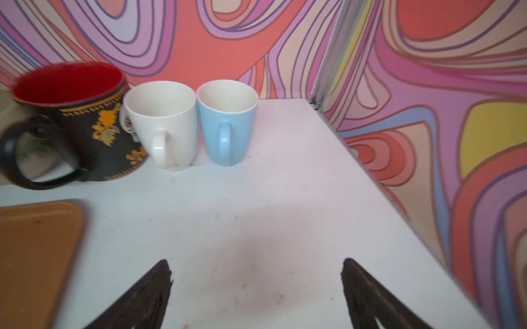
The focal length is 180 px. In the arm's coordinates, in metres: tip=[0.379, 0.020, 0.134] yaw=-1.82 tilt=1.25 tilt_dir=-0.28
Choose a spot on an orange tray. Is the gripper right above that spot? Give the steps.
Orange tray: at (41, 230)
Going straight down, the gripper lands at: (238, 311)
Gap right in the image ≈ -0.223 m
Gap up in the image ≈ 0.066 m
Image right, in the arm's axes = (cos(yaw), sin(yaw)) = (cos(-1.82), sin(-1.82)) = (-0.247, -0.969)
Image up, in the arm's axes = (-sin(yaw), cos(yaw)) = (0.969, -0.247)
Move = gap right × image right + gap up × image up = -0.223 × (-0.247, -0.969) + 0.066 × (0.969, -0.247) = (0.119, 0.200) m
Target = tip + move = (0.379, 0.020) + (0.119, 0.200) = (0.498, 0.220) m
Length of the move = √(0.119² + 0.200²) = 0.233 m
Lined up (within 0.02 m)? 0.233 ≥ 0.02, so no
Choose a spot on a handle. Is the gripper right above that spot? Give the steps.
Handle: at (39, 126)
Going straight down, the gripper lands at: (238, 311)
Gap right in the image ≈ -0.201 m
Gap up in the image ≈ 0.119 m
Image right, in the arm's axes = (cos(yaw), sin(yaw)) = (cos(-1.82), sin(-1.82)) = (-0.247, -0.969)
Image up, in the arm's axes = (-sin(yaw), cos(yaw)) = (0.969, -0.247)
Move = gap right × image right + gap up × image up = -0.201 × (-0.247, -0.969) + 0.119 × (0.969, -0.247) = (0.165, 0.165) m
Target = tip + move = (0.379, 0.020) + (0.165, 0.165) = (0.544, 0.185) m
Length of the move = √(0.165² + 0.165²) = 0.233 m
Lined up (within 0.02 m)? 0.233 ≥ 0.02, so no
